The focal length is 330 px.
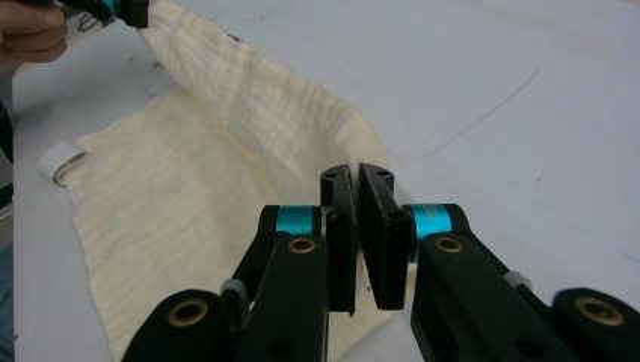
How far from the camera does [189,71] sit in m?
0.247

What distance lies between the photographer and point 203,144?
0.272 meters

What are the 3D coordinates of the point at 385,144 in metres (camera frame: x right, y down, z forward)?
(0.046, -0.026, 0.231)

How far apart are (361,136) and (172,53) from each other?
0.192 meters

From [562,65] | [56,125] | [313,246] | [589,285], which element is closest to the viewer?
[313,246]

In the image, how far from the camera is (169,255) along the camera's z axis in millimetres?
215

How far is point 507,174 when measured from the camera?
197 mm

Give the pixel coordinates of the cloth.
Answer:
(227, 97)

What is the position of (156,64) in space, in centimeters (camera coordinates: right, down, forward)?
(-18.6, -13.2, 37.1)

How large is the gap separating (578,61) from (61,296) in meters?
0.397

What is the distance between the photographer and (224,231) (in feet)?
0.712

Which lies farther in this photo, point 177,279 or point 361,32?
point 361,32

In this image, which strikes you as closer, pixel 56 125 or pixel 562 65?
pixel 562 65

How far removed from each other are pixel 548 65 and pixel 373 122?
0.449 ft

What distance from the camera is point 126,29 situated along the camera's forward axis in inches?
17.49

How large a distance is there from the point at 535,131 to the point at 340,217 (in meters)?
0.192

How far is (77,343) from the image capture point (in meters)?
0.194

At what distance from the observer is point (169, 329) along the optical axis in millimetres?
51
